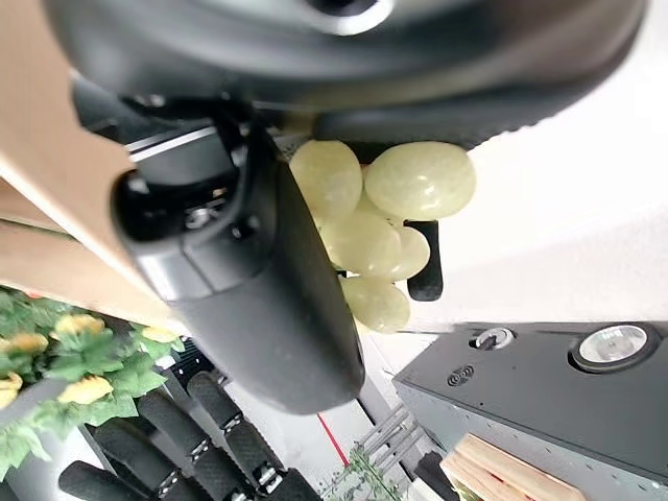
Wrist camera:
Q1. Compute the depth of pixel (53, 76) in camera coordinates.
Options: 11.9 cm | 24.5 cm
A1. 11.9 cm

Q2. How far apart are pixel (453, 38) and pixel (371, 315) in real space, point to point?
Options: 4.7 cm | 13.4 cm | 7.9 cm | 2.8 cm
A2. 7.9 cm

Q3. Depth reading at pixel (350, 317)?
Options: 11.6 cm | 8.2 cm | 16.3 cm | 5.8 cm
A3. 8.2 cm

